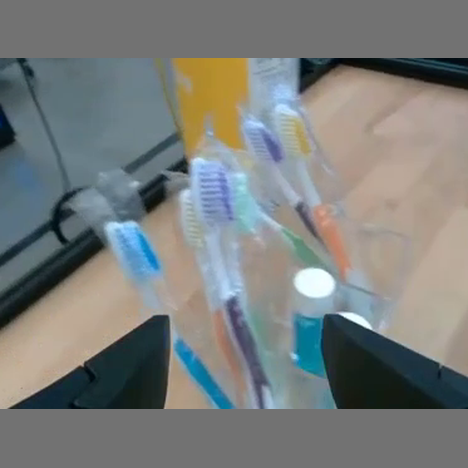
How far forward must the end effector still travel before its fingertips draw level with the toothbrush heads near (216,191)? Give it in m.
It's 0.074 m.
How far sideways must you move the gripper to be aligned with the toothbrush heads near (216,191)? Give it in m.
Should be 0.006 m to the left.
